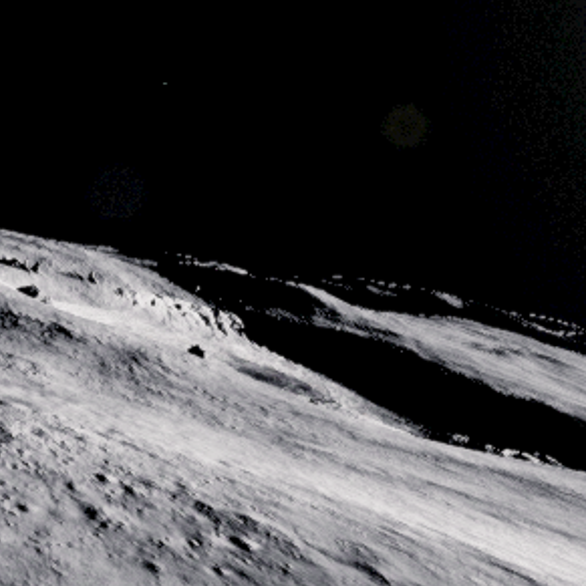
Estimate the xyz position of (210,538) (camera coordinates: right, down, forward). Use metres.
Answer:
(-1.98, 5.56, 16.87)

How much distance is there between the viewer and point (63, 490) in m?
17.3

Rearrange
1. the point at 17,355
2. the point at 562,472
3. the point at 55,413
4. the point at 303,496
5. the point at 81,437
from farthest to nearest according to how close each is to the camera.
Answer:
1. the point at 562,472
2. the point at 17,355
3. the point at 55,413
4. the point at 303,496
5. the point at 81,437

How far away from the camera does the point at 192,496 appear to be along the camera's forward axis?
19851mm

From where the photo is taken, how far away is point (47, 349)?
60488mm

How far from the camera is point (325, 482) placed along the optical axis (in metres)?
32.0

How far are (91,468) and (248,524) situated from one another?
483cm

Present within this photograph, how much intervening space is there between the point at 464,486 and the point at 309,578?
108 feet

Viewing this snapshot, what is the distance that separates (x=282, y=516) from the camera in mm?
20586

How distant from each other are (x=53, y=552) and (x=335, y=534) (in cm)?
885

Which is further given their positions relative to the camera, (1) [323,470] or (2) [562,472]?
(2) [562,472]

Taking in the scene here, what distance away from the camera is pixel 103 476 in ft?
63.3

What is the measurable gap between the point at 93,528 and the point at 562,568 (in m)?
18.4

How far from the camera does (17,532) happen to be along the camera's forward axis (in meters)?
14.2

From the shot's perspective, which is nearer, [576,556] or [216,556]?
[216,556]

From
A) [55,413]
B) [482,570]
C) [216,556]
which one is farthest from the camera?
[55,413]

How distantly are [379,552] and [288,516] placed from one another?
2822mm

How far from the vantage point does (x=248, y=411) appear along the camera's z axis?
56168mm

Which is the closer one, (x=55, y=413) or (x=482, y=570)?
(x=482, y=570)

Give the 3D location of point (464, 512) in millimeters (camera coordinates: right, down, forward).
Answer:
(8568, 10492, 35730)

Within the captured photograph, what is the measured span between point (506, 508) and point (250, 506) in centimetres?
2609

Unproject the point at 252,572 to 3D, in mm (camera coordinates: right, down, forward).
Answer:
(-893, 5786, 15538)

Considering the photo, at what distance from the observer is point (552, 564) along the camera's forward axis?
2657 centimetres
